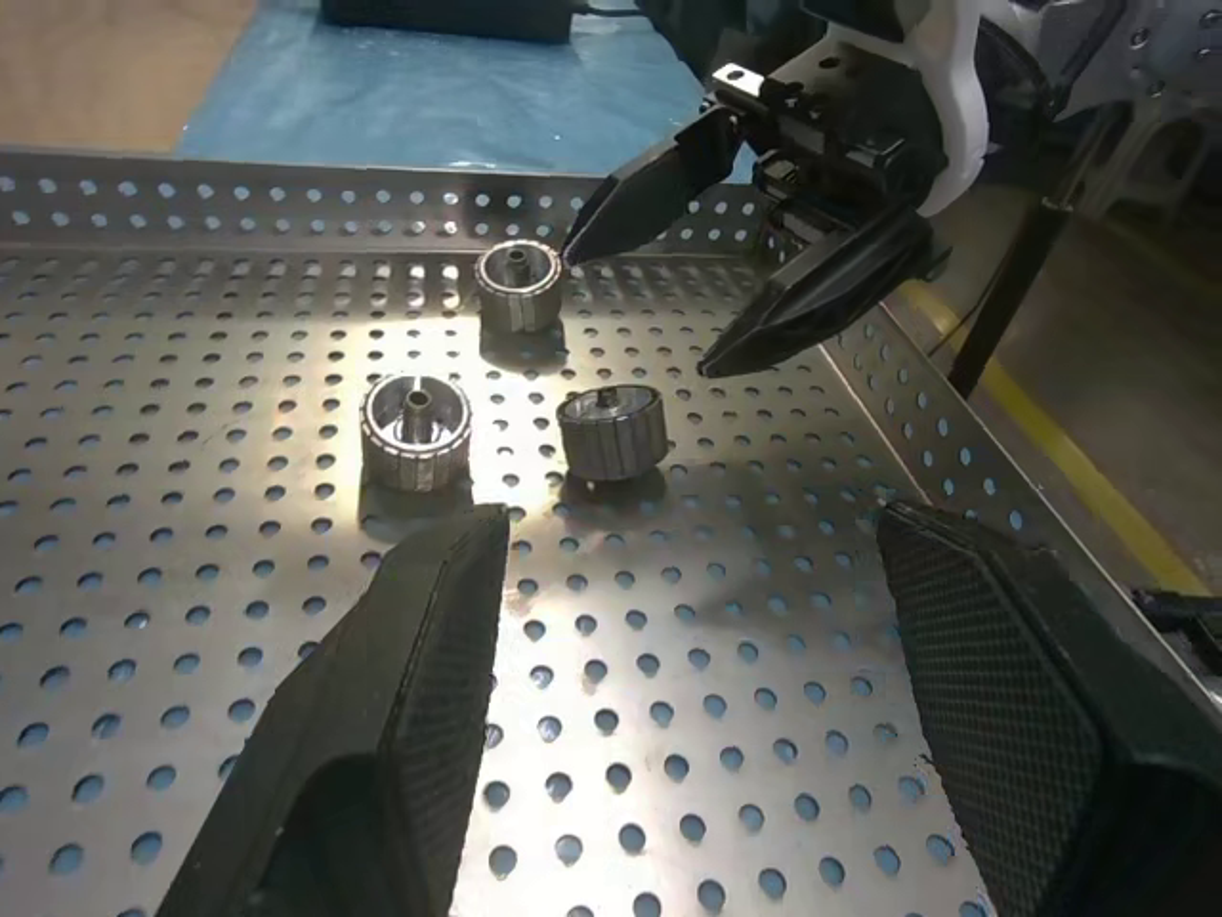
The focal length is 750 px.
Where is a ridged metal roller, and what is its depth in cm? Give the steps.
Pixel: (613, 428)
Edge pixels: (563, 441), (665, 424)
Apparent span = √((665 − 563)² + (441 − 424)²) = 103 px
Physical span ≈ 3.4 cm
Distance from the camera = focal length × physical span / apparent span = 750 × 3.4 / 103 = 24.8 cm
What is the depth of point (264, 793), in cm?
5.9
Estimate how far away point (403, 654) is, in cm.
6.8
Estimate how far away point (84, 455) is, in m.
0.235
